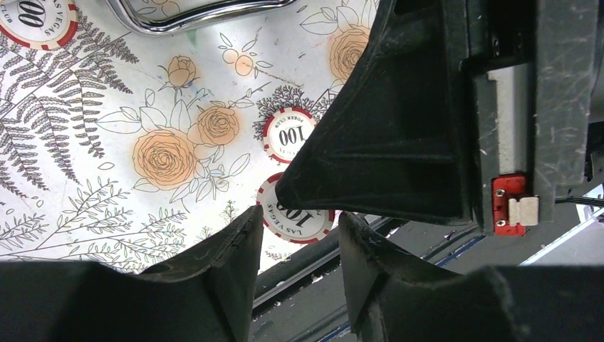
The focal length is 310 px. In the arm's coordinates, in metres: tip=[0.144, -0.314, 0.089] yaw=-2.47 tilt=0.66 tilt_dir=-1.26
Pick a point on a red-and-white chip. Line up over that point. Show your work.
Red-and-white chip: pixel (300, 226)
Going straight down, the gripper lands at: (271, 172)
Gap right in the image ≈ 0.001 m
Gap up in the image ≈ -0.007 m
Image right, in the arm's axes = (cos(yaw), sin(yaw)) = (cos(-2.47), sin(-2.47)) = (-0.783, -0.622)
Image up, in the arm's axes = (-sin(yaw), cos(yaw)) = (0.622, -0.783)
Move = gap right × image right + gap up × image up = 0.001 × (-0.783, -0.622) + (-0.007) × (0.622, -0.783) = (-0.005, 0.005) m
Goal = tip + move = (0.144, -0.314) + (-0.005, 0.005) = (0.139, -0.309) m
Distance to move = √((-0.005)² + 0.005²) = 0.007 m
Lined up before the move (within 0.02 m)? 0.007 < 0.02, so yes
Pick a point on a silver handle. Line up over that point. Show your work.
Silver handle: pixel (170, 24)
Going straight down, the gripper lands at: (271, 172)
Gap right in the image ≈ -0.059 m
Gap up in the image ≈ 0.096 m
Image right, in the arm's axes = (cos(yaw), sin(yaw)) = (cos(-2.47), sin(-2.47)) = (-0.783, -0.622)
Image up, in the arm's axes = (-sin(yaw), cos(yaw)) = (0.622, -0.783)
Move = gap right × image right + gap up × image up = -0.059 × (-0.783, -0.622) + 0.096 × (0.622, -0.783) = (0.106, -0.038) m
Goal = tip + move = (0.144, -0.314) + (0.106, -0.038) = (0.250, -0.352) m
Distance to move = √(0.106² + (-0.038)²) = 0.113 m
Lined up before the move (within 0.02 m)? 0.113 ≥ 0.02, so no
